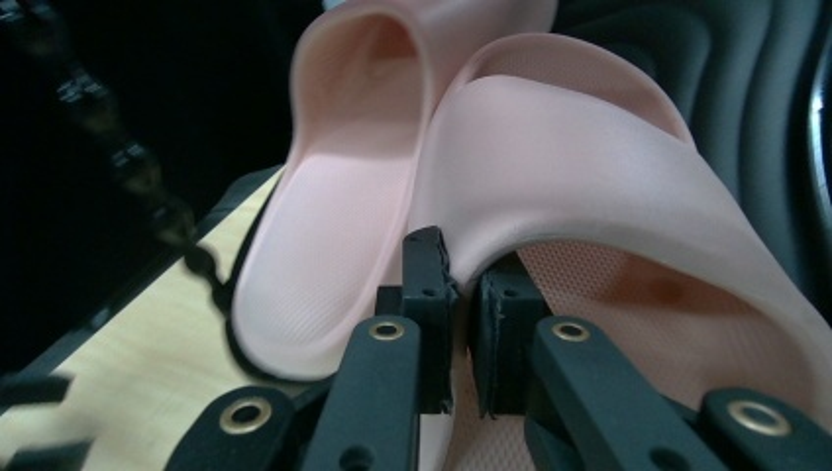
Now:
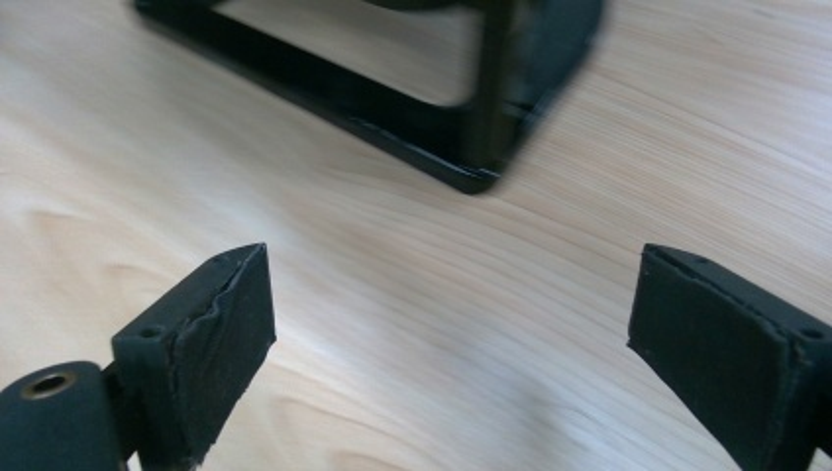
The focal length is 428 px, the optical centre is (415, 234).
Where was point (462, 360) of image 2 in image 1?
out of view
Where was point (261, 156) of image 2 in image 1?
out of view
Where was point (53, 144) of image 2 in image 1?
out of view
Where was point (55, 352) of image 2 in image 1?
out of view
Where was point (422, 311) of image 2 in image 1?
out of view
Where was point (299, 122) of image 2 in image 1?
out of view
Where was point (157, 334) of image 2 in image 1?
on the gripper
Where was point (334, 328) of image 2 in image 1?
out of view
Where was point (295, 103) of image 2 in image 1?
out of view
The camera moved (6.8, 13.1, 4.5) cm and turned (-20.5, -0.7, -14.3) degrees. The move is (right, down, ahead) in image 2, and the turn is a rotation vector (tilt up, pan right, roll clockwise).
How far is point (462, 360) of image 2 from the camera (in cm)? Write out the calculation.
Same point in image 1: out of view, so can't triangulate
Depth: about 15.3 cm
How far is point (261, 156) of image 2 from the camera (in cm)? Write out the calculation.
Same point in image 1: out of view, so can't triangulate
Depth: about 21.1 cm
